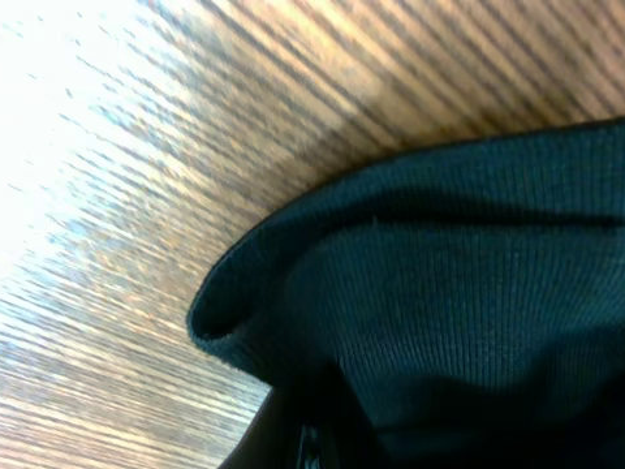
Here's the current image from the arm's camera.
depth of point (274, 434)
(Unit: m) Answer: The depth is 0.063m.
Range to point (491, 420)? (Unit: m) Answer: 0.112m.
Along the viewing direction, how far away is point (82, 361)? (Unit: m) Answer: Point (82, 361) sits about 0.087m away.
Estimate the real-world distance between point (587, 154) and point (82, 361). (Unit: m) Answer: Estimated: 0.107m.
What distance is point (587, 154) from the camera at? (Unit: m) Answer: Maybe 0.077m.
Is point (139, 269) less than 0.1m away from where the picture was taken? Return a boolean. Answer: true
What depth would a depth sensor at the camera report for point (412, 396)? (Unit: m) Answer: Approximately 0.104m.
Guess how far point (16, 373) is from the lens. (Unit: m) Answer: Maybe 0.087m.
